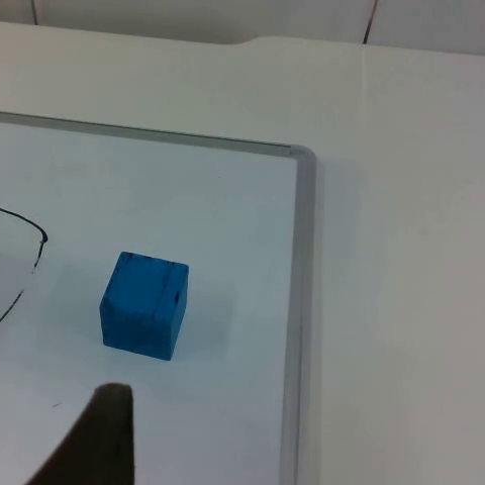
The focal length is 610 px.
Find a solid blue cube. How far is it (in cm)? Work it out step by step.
Pixel: (142, 308)
Opposite edges: (132, 351), (154, 258)
Apparent size = sqrt((154 - 132)^2 + (351 - 258)^2) = 96 px
Actual size ≈ 6.5 cm
Distance from the camera = focal length * actual size / apparent size = 610 * 6.5 / 96 = 41.3 cm
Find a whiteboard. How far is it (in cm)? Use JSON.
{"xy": [216, 206], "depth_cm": 51.7}
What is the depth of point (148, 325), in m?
0.39
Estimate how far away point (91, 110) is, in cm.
60.5
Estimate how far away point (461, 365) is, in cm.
42.1
